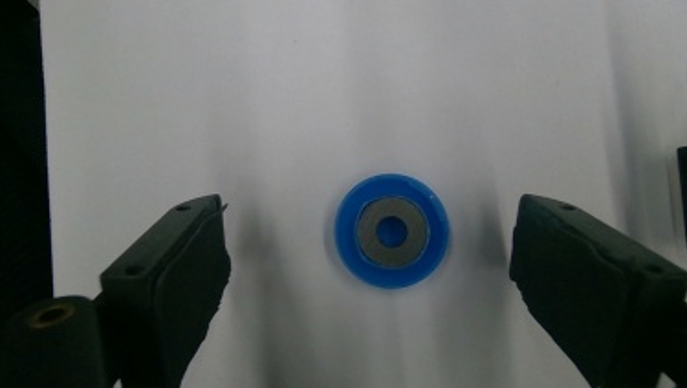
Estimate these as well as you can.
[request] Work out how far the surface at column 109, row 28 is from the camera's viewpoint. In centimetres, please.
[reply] about 11.2 centimetres
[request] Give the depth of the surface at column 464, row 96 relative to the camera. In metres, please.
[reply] about 0.110 metres
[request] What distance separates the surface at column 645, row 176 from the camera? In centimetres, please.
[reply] about 10.9 centimetres
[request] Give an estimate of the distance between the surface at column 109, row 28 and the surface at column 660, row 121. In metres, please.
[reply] about 0.156 metres
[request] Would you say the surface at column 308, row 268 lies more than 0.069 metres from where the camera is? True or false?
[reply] true
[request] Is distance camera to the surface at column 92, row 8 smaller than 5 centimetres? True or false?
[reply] false
